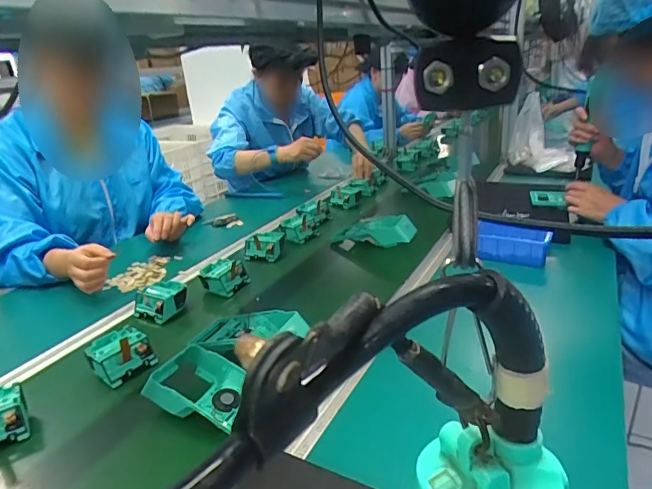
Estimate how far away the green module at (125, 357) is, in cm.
66.9
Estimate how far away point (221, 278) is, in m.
0.862
